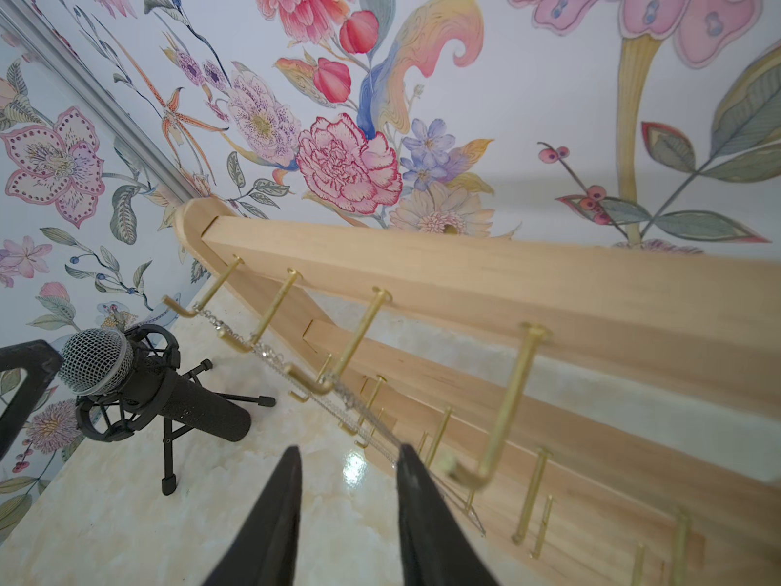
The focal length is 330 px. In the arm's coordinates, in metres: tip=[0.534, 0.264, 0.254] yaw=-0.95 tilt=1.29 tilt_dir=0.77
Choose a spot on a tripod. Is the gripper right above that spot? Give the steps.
Tripod: at (265, 401)
Where the gripper would land: (488, 572)
Error right in the picture: about -0.227 m
Error up in the picture: about 0.164 m
Picture right, in the arm's axes = (cos(yaw), sin(yaw)) = (cos(-0.95), sin(-0.95)) = (0.582, -0.813)
Picture up, in the arm's axes = (-sin(yaw), cos(yaw)) = (0.813, 0.582)
Move = error right * picture right + error up * picture up = -0.227 * (0.582, -0.813) + 0.164 * (0.813, 0.582) = (0.001, 0.280) m
Target = tip + move = (0.534, 0.264) + (0.001, 0.280) = (0.535, 0.544) m
Length of the move = sqrt(0.001^2 + 0.280^2) = 0.280 m
Lined up (within 0.02 m)? 0.280 >= 0.02, so no
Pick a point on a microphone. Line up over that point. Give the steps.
Microphone: at (119, 373)
Where the gripper would land: (488, 572)
Error right in the picture: about -0.227 m
Error up in the picture: about 0.106 m
Picture right, in the arm's axes = (cos(yaw), sin(yaw)) = (cos(-0.95), sin(-0.95)) = (0.582, -0.813)
Picture up, in the arm's axes = (-sin(yaw), cos(yaw)) = (0.813, 0.582)
Move = error right * picture right + error up * picture up = -0.227 * (0.582, -0.813) + 0.106 * (0.813, 0.582) = (-0.046, 0.246) m
Target = tip + move = (0.534, 0.264) + (-0.046, 0.246) = (0.488, 0.510) m
Length of the move = sqrt((-0.046)^2 + 0.246^2) = 0.250 m
Lined up before the move (within 0.02 m)? 0.250 >= 0.02, so no
